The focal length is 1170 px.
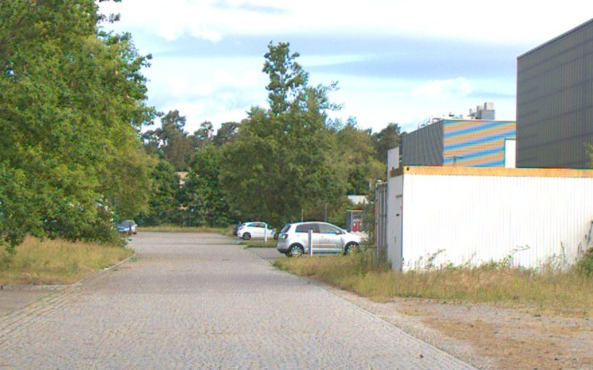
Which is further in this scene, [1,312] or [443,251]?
[443,251]

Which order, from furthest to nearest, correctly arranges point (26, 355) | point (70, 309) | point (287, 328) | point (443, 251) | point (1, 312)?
point (443, 251), point (70, 309), point (1, 312), point (287, 328), point (26, 355)

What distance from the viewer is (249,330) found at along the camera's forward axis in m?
16.9

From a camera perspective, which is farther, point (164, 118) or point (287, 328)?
point (164, 118)

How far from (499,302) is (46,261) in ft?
56.3

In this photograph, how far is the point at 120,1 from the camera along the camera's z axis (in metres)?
30.0

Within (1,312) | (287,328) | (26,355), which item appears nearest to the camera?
(26,355)

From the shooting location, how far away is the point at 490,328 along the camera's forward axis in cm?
1774

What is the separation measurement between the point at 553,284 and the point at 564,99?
110 ft

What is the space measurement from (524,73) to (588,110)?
11.3 m

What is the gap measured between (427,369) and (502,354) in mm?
1944

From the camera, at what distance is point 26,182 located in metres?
27.2

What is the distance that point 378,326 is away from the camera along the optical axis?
17558 millimetres

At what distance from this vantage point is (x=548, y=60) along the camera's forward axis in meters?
60.3

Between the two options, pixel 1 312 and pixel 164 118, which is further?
pixel 164 118

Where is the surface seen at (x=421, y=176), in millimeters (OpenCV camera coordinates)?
(3014, -195, 28512)

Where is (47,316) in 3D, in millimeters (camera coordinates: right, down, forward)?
(-4171, 2096, 19498)

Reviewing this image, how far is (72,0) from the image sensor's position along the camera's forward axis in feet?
92.2

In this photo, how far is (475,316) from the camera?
19465 mm

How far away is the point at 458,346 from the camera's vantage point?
1490 centimetres

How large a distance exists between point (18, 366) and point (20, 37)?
66.9 ft

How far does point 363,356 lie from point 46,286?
15383 mm

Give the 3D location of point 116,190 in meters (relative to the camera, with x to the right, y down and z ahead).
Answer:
(-8.18, 0.22, 53.12)
